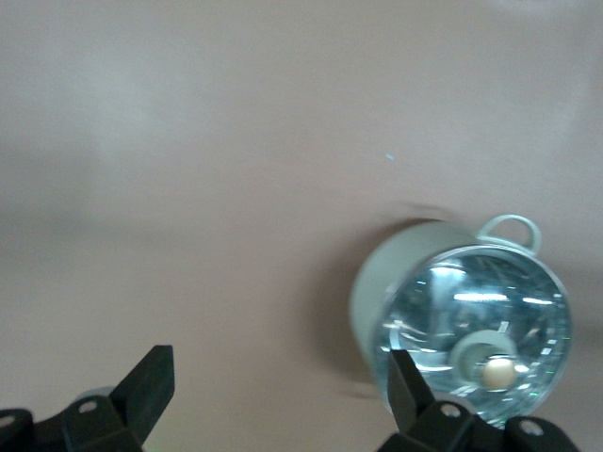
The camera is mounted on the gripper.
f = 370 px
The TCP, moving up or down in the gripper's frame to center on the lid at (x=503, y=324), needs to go 7.3 centimetres down.
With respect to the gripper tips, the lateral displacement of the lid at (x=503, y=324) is 24.6 centimetres right.
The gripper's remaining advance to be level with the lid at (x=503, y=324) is 26.2 centimetres.
